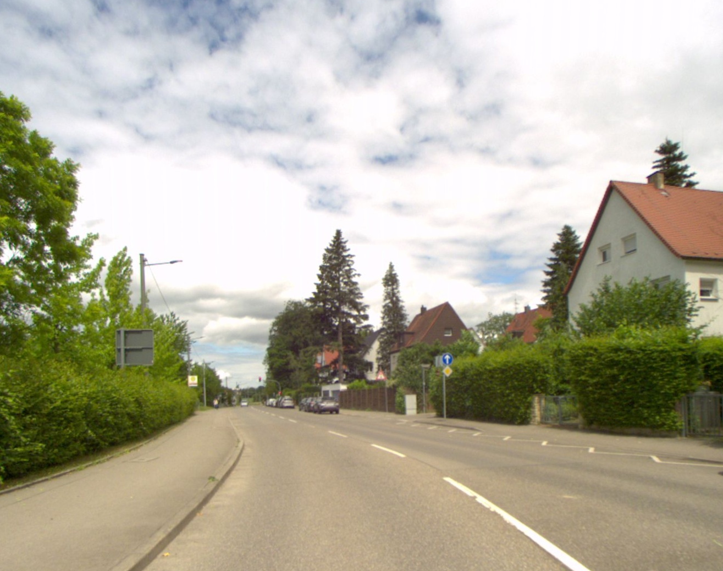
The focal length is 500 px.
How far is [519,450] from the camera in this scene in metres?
13.2

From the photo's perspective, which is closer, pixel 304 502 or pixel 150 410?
pixel 304 502

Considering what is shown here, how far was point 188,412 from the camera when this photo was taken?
3307cm

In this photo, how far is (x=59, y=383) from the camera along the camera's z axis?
10.2 meters

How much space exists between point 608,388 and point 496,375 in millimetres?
6388

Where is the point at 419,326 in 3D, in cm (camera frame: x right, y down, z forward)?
(705, 513, 6081)

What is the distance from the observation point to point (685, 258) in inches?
877

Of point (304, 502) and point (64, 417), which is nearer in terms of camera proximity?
point (304, 502)

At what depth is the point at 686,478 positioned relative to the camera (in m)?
8.73

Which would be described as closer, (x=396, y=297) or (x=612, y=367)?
(x=612, y=367)

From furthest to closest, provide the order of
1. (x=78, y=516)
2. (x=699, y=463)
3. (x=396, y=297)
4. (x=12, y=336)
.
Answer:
1. (x=396, y=297)
2. (x=12, y=336)
3. (x=699, y=463)
4. (x=78, y=516)

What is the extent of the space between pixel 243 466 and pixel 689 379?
12183mm

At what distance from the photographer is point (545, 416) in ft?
64.3

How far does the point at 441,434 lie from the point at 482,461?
7753 millimetres

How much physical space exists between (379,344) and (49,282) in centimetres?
6618

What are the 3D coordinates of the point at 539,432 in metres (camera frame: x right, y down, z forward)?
(6.66, 5.46, 18.03)

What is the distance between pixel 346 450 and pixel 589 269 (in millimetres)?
20000

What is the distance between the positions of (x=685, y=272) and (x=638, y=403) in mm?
10389

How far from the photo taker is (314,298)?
74969 mm

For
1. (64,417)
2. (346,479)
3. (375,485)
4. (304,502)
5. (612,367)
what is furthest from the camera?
(612,367)

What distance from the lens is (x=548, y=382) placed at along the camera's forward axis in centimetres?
2002

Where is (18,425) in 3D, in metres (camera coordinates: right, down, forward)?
(-6.04, 2.44, 8.40)

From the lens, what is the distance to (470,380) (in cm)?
2458
